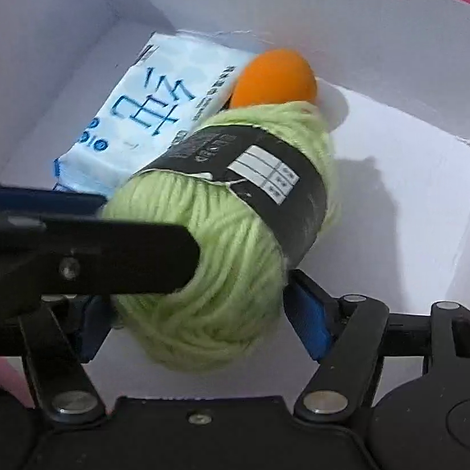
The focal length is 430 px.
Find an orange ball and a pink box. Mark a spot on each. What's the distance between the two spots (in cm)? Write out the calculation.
Orange ball: at (278, 76), depth ≈ 20.8 cm
Pink box: at (449, 91), depth ≈ 17.7 cm
Difference across the image ≈ 8.2 cm
Depth difference = 20.8 − 17.7 = 3.1 cm
Straight-line distance = √(difference across the image² + depth difference²) = √(8.2² + 3.1²) = 8.8 cm
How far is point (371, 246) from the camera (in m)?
0.19
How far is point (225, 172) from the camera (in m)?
0.12
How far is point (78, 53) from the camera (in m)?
0.28
